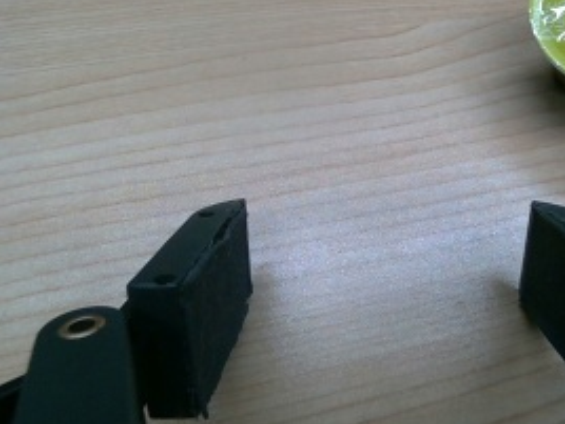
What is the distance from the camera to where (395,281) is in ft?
0.352

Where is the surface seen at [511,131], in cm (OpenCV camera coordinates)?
(6.6, -2.3, 12.5)

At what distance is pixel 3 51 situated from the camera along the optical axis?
161 mm

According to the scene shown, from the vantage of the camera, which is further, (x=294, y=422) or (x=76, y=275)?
(x=76, y=275)

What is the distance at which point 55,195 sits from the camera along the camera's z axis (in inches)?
5.14

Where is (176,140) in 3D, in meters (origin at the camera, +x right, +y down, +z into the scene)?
(-0.030, -0.020, 0.135)

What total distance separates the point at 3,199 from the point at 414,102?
117mm

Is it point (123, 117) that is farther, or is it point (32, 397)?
point (123, 117)

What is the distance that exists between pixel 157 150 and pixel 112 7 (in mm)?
68

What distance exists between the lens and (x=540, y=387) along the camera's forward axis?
91mm

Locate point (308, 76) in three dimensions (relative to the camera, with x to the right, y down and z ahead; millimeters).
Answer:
(9, -42, 142)

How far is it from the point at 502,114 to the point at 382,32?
49 mm

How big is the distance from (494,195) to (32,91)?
14.0 cm

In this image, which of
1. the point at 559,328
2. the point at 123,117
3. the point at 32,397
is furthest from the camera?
the point at 123,117

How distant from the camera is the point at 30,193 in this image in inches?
5.19

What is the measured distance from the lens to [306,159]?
0.418 ft

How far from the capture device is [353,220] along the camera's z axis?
0.383 ft

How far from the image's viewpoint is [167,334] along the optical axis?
0.216ft

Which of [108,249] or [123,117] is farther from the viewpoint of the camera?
[123,117]

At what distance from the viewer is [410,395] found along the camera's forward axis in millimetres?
95

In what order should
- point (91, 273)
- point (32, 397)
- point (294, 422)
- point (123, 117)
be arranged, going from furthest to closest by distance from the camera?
point (123, 117) → point (91, 273) → point (294, 422) → point (32, 397)

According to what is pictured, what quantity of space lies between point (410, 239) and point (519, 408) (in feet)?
0.145
